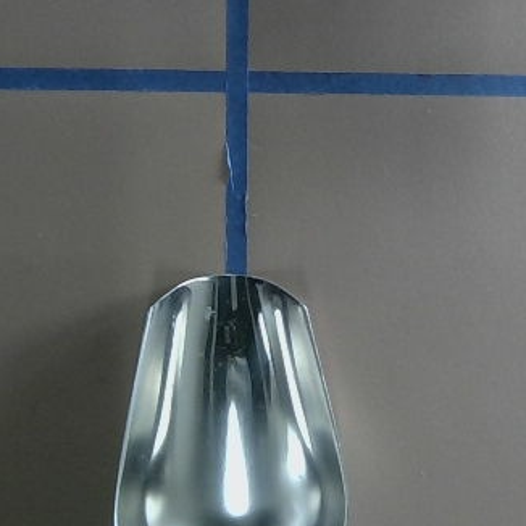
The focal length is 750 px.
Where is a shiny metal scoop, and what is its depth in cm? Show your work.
Pixel: (229, 521)
Edge pixels: (125, 441), (341, 472)
Size in pixels = √((341 - 125)² + (472 - 441)²) = 218 px
True size ≈ 9.4 cm
Distance from the camera = focal length × true size / size in pixels = 750 × 9.4 / 218 = 32.3 cm
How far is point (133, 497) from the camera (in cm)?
31.3
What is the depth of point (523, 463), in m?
0.36
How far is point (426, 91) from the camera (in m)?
0.35
